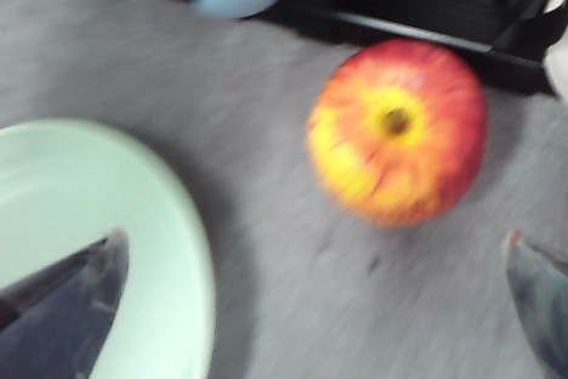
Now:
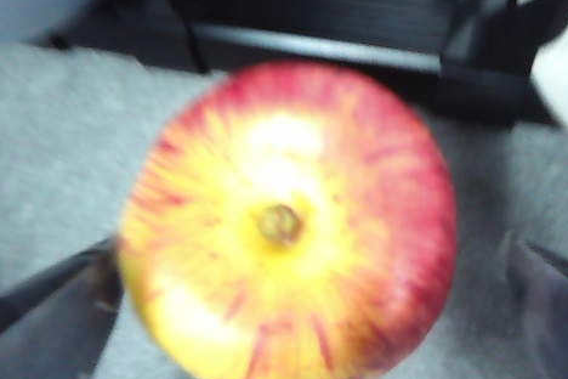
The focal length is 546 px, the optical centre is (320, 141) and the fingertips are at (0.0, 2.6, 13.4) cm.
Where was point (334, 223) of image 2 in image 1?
[425, 120]
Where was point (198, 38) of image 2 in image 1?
[341, 20]
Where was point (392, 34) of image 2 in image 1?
[463, 29]
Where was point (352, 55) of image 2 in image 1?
[436, 39]
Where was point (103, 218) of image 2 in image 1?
[266, 126]
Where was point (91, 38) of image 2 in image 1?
[267, 15]
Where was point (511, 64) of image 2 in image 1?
[534, 56]
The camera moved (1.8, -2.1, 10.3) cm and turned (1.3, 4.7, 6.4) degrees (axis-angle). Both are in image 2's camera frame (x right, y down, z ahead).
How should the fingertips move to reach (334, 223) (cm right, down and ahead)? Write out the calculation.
In image 1: (425, 120)
Lens distortion: small
With the camera's turn undone = (425, 120) rotated by (-1.3, -4.7, -6.4) degrees = (377, 124)
Disparity in y = 124 - 223 = -99 px
Pixels from centre = 124 - 141 = -17 px
Depth = (focal length * move down - pixels from centre * move ahead) / disparity = (546 * (-2.1) - (-17) * 10.3) / (-99) = (-1146.6 - (-175.1)) / (-99) = -971.5 / (-99) = 9.8 cm
Right of the camera = (x - centre x) * depth / focal length = (334 - 320) * 9.8 / 546 = 0.3 cm
Down from the camera = (y - centre y) * depth / focal length = (223 - 141) * 9.8 / 546 = 1.5 cm
Offset = (right, down, depth) - fingertips = (0.3, 1.5, 9.8) - (0.0, 2.6, 13.4) = (0.3, -1.1, -3.6) cm
Between the fingers? no
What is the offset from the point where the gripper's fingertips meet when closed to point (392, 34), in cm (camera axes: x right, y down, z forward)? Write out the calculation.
In image 1: (463, 29)
Lens distortion: small, but the shift is too small to rely on once the turn is undone
Depth ~ 17.4 cm
Right of the camera = (x - centre x) * depth / focal length = (392 - 320) * 17.4 / 546 = 2.3 cm
Down from the camera = (y - centre y) * depth / focal length = (34 - 141) * 17.4 / 546 = -3.4 cm
Offset = (right, down, depth) - fingertips = (2.3, -3.4, 17.4) - (0.0, 2.6, 13.4) = (2.3, -6.0, 4.0) cm
Between the fingers? no
